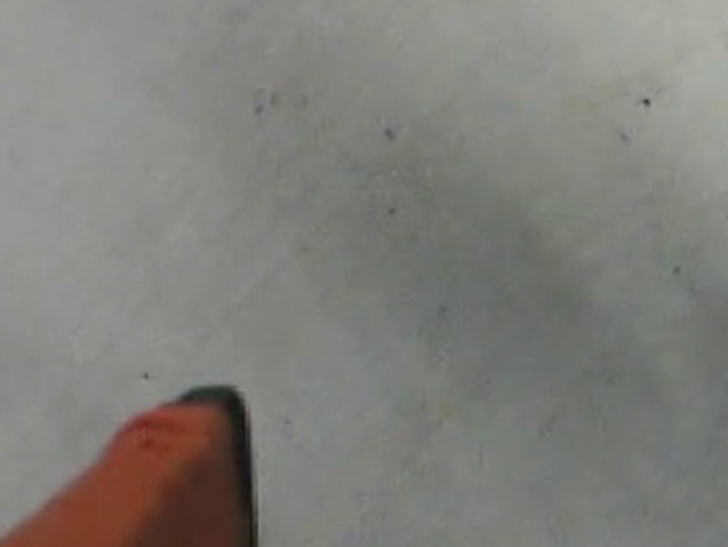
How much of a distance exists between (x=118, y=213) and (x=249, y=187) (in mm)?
29

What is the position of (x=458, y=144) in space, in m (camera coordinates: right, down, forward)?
(0.016, -0.022, 0.214)

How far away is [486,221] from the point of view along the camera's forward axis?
0.214 m

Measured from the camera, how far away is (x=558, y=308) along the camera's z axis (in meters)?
0.212

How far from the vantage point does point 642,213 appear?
0.663ft

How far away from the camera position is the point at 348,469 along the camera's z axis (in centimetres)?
23.8

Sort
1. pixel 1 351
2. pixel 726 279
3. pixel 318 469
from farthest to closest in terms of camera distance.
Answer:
pixel 1 351, pixel 318 469, pixel 726 279

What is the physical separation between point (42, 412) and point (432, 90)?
0.353ft

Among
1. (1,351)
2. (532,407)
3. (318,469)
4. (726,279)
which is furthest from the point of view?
(1,351)

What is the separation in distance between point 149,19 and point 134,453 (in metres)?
0.146

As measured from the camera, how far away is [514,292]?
0.215m

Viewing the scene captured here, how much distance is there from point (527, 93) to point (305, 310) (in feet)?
0.194

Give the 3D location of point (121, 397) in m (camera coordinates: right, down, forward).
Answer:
(-0.046, 0.023, 0.256)

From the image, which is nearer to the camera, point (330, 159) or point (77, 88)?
point (330, 159)

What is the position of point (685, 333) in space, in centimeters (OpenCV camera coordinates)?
(5.3, 1.0, 20.3)

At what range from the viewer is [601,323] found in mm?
209

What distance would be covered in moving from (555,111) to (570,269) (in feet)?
0.088

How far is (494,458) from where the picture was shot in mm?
224

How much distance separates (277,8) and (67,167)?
5.5 cm

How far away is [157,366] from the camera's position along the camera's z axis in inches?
9.89

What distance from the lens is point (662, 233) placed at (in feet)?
0.660

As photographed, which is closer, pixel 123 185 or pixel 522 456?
pixel 522 456

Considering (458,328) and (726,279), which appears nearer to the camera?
(726,279)
